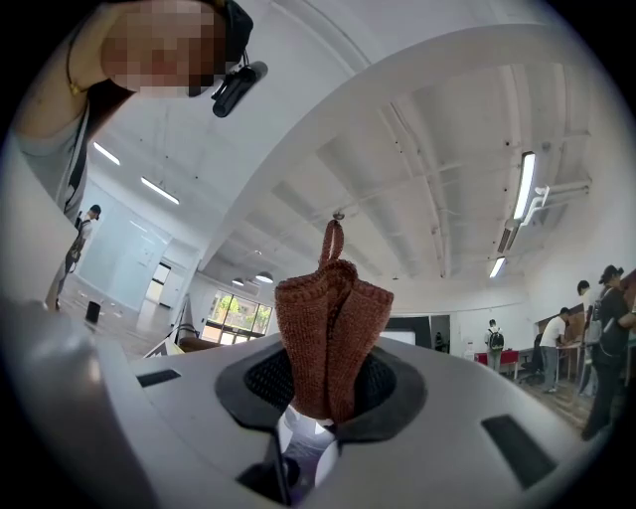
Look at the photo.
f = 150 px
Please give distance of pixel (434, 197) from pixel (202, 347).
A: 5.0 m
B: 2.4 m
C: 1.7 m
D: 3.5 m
D
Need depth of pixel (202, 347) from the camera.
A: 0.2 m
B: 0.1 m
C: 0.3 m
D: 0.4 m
D
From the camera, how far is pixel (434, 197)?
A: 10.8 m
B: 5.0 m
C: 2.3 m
C
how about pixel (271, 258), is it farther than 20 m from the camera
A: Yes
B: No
B
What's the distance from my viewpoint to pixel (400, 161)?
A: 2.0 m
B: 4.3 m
A
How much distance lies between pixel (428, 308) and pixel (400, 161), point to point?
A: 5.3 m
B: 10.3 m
A
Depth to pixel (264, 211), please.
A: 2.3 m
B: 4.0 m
B
